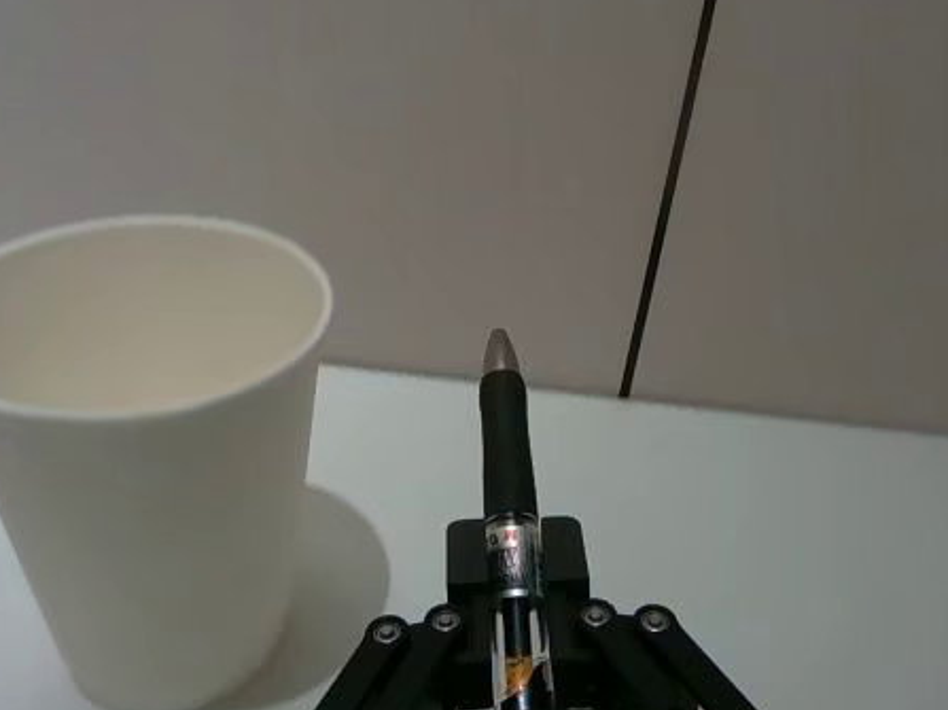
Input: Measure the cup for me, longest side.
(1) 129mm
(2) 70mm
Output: (1) 129mm
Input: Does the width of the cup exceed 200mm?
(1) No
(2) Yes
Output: (1) No
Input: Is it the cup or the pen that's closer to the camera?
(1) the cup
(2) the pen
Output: (2) the pen
